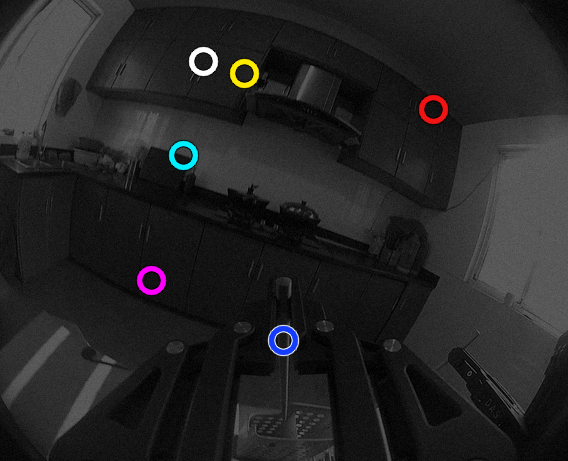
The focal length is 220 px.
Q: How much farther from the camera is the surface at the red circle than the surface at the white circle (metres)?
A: 0.28 m
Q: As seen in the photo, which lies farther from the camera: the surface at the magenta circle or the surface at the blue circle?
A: the surface at the magenta circle
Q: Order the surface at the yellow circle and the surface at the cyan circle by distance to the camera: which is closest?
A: the surface at the yellow circle
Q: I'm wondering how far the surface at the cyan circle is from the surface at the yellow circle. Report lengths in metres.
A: 0.83 m
